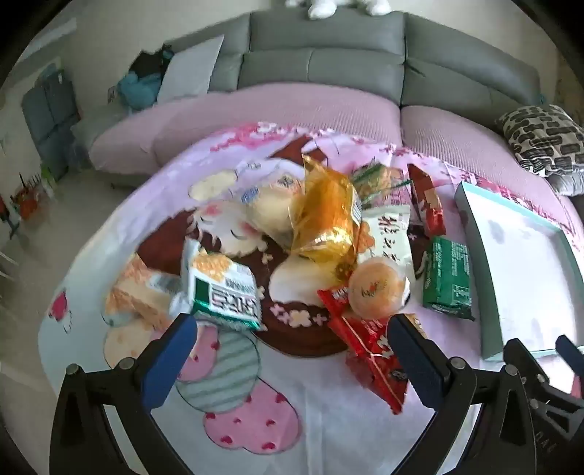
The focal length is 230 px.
Find which of the pale pillow near column 190, row 73 and the spot at column 375, row 74 lies farther from the camera.
the pale pillow near column 190, row 73
How far does the spot at column 172, row 163 lie from the point of view of this shot?
32.6 cm
Give an estimate of the distance between the spot at column 390, row 158 and the pale pillow near column 190, row 73.
117.9 cm
